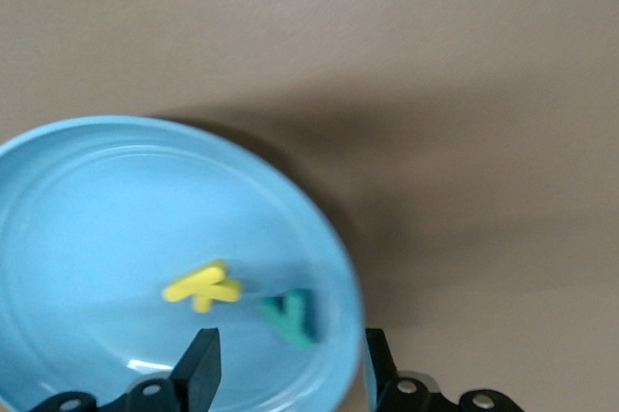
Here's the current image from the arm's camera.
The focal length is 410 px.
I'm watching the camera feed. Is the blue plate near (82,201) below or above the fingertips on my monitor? above
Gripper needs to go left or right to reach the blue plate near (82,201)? left
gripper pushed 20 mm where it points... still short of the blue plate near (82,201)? yes
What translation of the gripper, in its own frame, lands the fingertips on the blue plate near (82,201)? 102 mm left, then 56 mm up, then 35 mm forward
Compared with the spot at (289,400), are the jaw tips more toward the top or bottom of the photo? top
